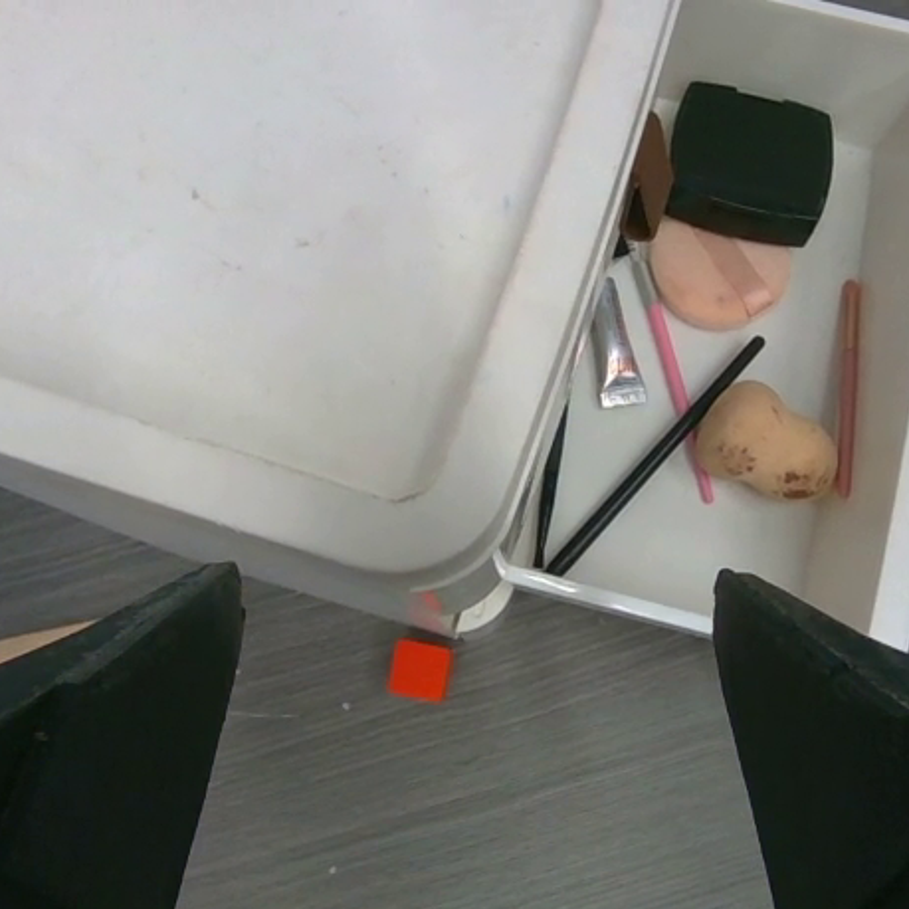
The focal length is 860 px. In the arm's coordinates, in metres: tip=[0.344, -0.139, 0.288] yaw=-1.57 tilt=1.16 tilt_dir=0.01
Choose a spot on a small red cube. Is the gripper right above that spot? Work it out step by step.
Small red cube: at (422, 662)
Spot straight below the gripper: (490, 677)
Gap right in the picture ≈ -0.031 m
Gap up in the picture ≈ 0.005 m
Picture right, in the arm's axes = (cos(yaw), sin(yaw)) = (cos(-1.57), sin(-1.57)) = (0.001, -1.000)
Picture up, in the arm's axes = (-sin(yaw), cos(yaw)) = (1.000, 0.001)
Move = gap right × picture right + gap up × picture up = -0.031 × (0.001, -1.000) + 0.005 × (1.000, 0.001) = (0.005, 0.031) m
Target = tip + move = (0.344, -0.139) + (0.005, 0.031) = (0.349, -0.108) m
Distance to move = √(0.005² + 0.031²) = 0.031 m
Lined up (within 0.02 m)? 0.031 ≥ 0.02, so no
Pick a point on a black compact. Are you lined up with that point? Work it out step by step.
Black compact: at (749, 139)
Spot straight below the gripper: (490, 677)
Gap right in the picture ≈ 0.106 m
Gap up in the picture ≈ 0.207 m
Picture right, in the arm's axes = (cos(yaw), sin(yaw)) = (cos(-1.57), sin(-1.57)) = (0.001, -1.000)
Picture up, in the arm's axes = (-sin(yaw), cos(yaw)) = (1.000, 0.001)
Move = gap right × picture right + gap up × picture up = 0.106 × (0.001, -1.000) + 0.207 × (1.000, 0.001) = (0.207, -0.106) m
Target = tip + move = (0.344, -0.139) + (0.207, -0.106) = (0.551, -0.245) m
Distance to move = √(0.207² + (-0.106)²) = 0.233 m
Lined up (within 0.02 m)? 0.233 ≥ 0.02, so no
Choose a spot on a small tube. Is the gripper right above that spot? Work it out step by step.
Small tube: at (614, 357)
Spot straight below the gripper: (490, 677)
Gap right in the picture ≈ 0.050 m
Gap up in the picture ≈ 0.120 m
Picture right, in the arm's axes = (cos(yaw), sin(yaw)) = (cos(-1.57), sin(-1.57)) = (0.001, -1.000)
Picture up, in the arm's axes = (-sin(yaw), cos(yaw)) = (1.000, 0.001)
Move = gap right × picture right + gap up × picture up = 0.050 × (0.001, -1.000) + 0.120 × (1.000, 0.001) = (0.120, -0.050) m
Target = tip + move = (0.344, -0.139) + (0.120, -0.050) = (0.464, -0.189) m
Distance to move = √(0.120² + (-0.050)²) = 0.130 m
Lined up (within 0.02 m)? 0.130 ≥ 0.02, so no
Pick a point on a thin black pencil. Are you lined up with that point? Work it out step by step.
Thin black pencil: at (684, 426)
Spot straight below the gripper: (490, 677)
Gap right in the picture ≈ 0.077 m
Gap up in the picture ≈ 0.091 m
Picture right, in the arm's axes = (cos(yaw), sin(yaw)) = (cos(-1.57), sin(-1.57)) = (0.001, -1.000)
Picture up, in the arm's axes = (-sin(yaw), cos(yaw)) = (1.000, 0.001)
Move = gap right × picture right + gap up × picture up = 0.077 × (0.001, -1.000) + 0.091 × (1.000, 0.001) = (0.091, -0.077) m
Target = tip + move = (0.344, -0.139) + (0.091, -0.077) = (0.435, -0.216) m
Distance to move = √(0.091² + (-0.077)²) = 0.119 m
Lined up (within 0.02 m)? 0.119 ≥ 0.02, so no
